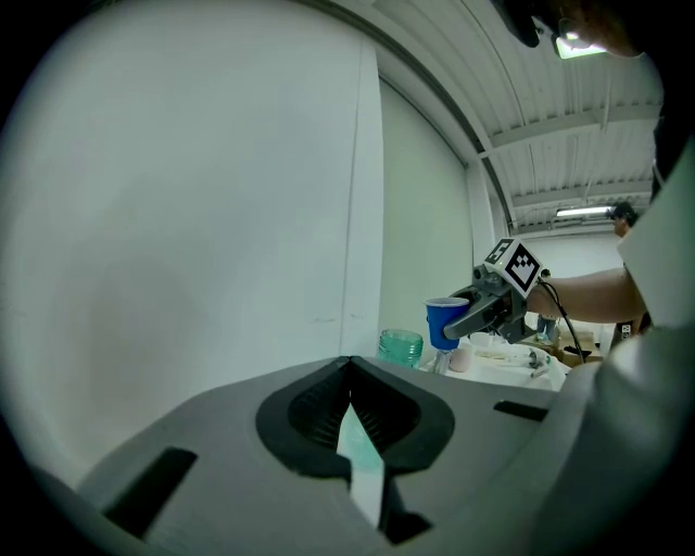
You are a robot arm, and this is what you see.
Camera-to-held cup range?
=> 21.7 cm
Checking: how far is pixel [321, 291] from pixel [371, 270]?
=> 12.3 cm
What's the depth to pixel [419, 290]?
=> 74.0 cm
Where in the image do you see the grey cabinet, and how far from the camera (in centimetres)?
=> Can't see any grey cabinet
